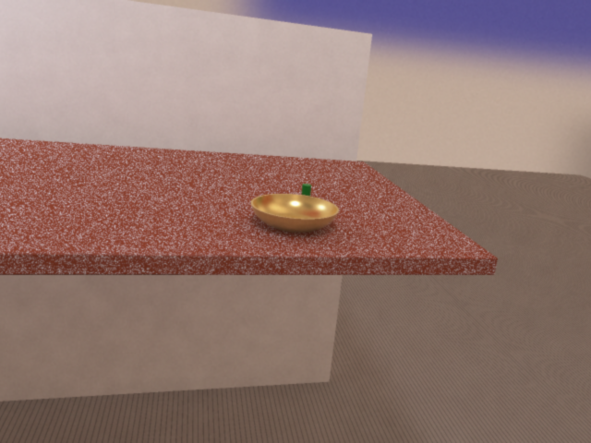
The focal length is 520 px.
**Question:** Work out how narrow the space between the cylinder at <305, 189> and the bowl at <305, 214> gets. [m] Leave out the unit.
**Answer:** 0.102

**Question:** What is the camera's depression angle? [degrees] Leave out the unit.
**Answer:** 18

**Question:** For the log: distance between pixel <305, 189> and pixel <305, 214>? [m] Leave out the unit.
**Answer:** 0.128

